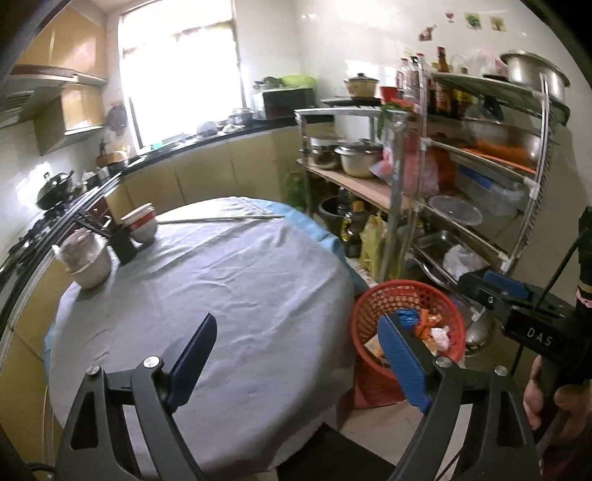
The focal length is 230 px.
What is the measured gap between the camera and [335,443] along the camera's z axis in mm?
267

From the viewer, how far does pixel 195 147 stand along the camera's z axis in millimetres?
1383

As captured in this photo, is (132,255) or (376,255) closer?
(132,255)

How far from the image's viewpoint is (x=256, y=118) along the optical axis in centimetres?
173.8

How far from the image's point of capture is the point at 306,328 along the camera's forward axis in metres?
0.340

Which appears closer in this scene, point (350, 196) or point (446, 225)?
point (446, 225)

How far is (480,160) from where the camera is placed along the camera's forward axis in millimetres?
338

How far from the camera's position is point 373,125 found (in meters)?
1.122

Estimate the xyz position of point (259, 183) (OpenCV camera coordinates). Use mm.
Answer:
(-279, -547, 1693)

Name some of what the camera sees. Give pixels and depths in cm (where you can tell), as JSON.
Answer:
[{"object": "round table", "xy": [222, 288], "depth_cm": 43.5}, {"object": "white pot", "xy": [89, 262]}, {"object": "metal rack", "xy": [483, 158]}, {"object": "red mesh trash basket", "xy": [365, 322]}]

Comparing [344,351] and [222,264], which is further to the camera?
[222,264]

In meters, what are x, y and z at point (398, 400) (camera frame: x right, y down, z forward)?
(0.211, 0.299, 0.359)

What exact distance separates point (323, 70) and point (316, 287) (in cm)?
187.4

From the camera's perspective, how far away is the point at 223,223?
2.133ft

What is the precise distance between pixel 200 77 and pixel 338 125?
138.4 centimetres

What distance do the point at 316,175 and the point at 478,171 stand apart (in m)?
0.995

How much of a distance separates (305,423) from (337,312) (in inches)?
7.30

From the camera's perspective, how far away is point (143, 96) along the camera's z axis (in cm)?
138.1
